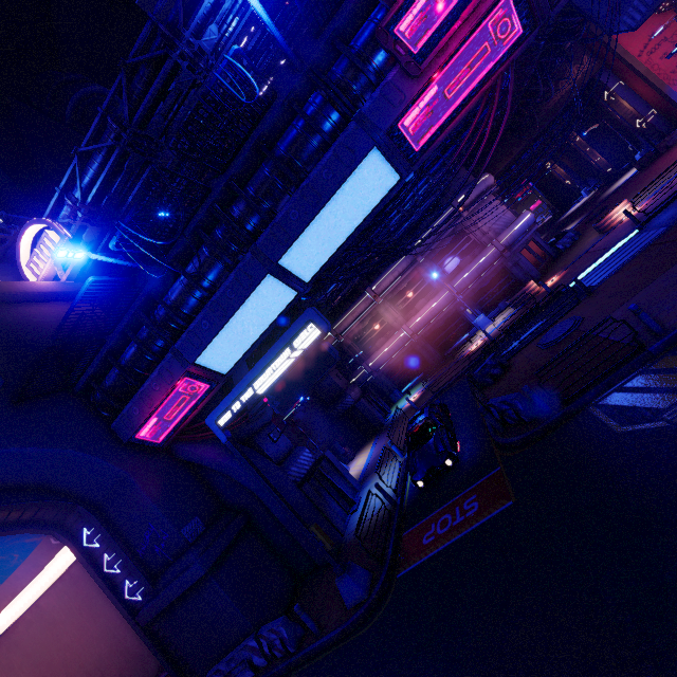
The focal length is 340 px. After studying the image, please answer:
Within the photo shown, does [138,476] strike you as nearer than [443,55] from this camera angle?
No

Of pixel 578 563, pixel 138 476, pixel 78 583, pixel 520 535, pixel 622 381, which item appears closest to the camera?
pixel 578 563

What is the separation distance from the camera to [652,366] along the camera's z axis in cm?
888

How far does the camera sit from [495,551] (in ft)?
25.9

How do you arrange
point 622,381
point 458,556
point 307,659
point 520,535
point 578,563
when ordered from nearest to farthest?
1. point 578,563
2. point 520,535
3. point 458,556
4. point 622,381
5. point 307,659

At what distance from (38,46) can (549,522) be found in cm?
6736

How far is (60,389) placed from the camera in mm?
13508

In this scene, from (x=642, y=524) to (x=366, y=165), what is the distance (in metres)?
10.4

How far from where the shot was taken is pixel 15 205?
105ft

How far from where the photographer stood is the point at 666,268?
12156 millimetres

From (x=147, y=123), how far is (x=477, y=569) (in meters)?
23.6

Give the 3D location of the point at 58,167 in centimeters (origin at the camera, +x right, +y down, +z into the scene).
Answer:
(-3014, -1841, 3647)

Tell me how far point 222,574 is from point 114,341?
985cm

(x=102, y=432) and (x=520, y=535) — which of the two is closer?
(x=520, y=535)

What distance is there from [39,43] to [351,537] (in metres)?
64.8

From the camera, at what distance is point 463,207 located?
27.1 meters

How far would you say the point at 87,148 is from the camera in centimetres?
1753

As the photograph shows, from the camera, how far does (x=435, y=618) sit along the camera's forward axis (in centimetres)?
767

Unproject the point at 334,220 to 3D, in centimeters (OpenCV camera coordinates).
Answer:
(-12, -378, 1084)

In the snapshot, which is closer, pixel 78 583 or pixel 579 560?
pixel 579 560

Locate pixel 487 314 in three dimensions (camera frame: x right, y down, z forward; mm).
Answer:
(12644, -2025, 28797)

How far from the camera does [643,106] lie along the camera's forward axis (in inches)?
1187

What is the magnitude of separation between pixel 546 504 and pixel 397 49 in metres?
11.9
